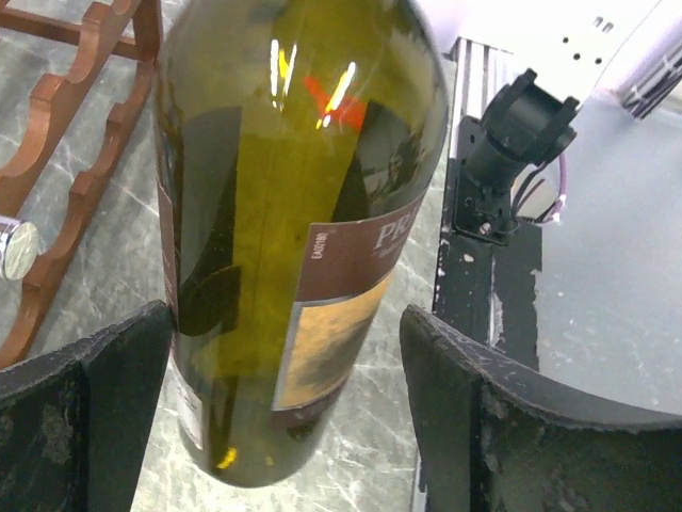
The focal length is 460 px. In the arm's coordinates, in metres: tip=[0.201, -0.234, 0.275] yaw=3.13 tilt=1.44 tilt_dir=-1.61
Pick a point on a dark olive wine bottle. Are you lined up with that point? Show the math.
Dark olive wine bottle: at (299, 95)
Where the gripper would land if lowered vertically: (284, 313)
Offset right in the image ≈ -0.007 m, ignoring height (the point only appears right of the landing spot because of the viewpoint)
Offset up in the image ≈ 0.011 m
Image right, in the arm's axes = (cos(yaw), sin(yaw)) = (cos(3.13), sin(3.13)) = (-1.000, 0.012)
Image up, in the arm's axes = (-sin(yaw), cos(yaw)) = (-0.012, -1.000)
Move = offset right × image right + offset up × image up = -0.007 × (-1.000, 0.012) + 0.011 × (-0.012, -1.000) = (0.007, -0.011) m
New position = tip + move = (0.201, -0.234) + (0.007, -0.011) = (0.208, -0.245) m
Length of the move = √(0.007² + (-0.011)²) = 0.013 m
Lined up (within 0.02 m)? 0.013 < 0.02, so yes
